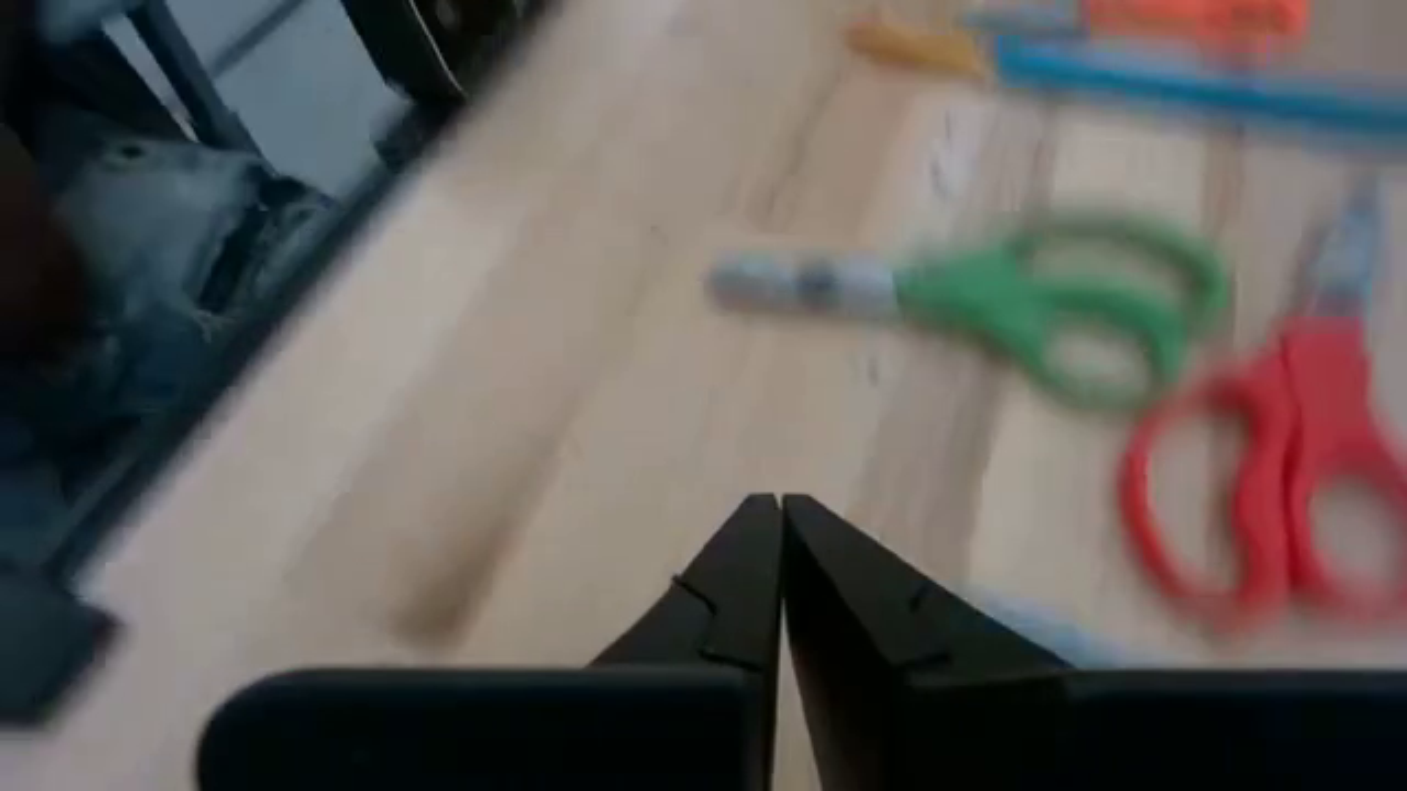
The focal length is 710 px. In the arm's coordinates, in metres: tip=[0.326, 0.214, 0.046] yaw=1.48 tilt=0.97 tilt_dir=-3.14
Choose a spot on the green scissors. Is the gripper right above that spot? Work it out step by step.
Green scissors: pixel (975, 288)
Going straight down, the gripper lands at: (786, 605)
Gap right in the picture ≈ 0.050 m
Gap up in the picture ≈ 0.073 m
Picture right, in the arm's axes = (cos(yaw), sin(yaw)) = (cos(1.48), sin(1.48)) = (0.091, 0.996)
Picture up, in the arm's axes = (-sin(yaw), cos(yaw)) = (-0.996, 0.091)
Move = gap right × picture right + gap up × picture up = 0.050 × (0.091, 0.996) + 0.073 × (-0.996, 0.091) = (-0.068, 0.056) m
Target = tip + move = (0.326, 0.214) + (-0.068, 0.056) = (0.258, 0.270) m
Length of the move = √((-0.068)² + 0.056²) = 0.088 m
Lined up (within 0.02 m)? 0.088 ≥ 0.02, so no
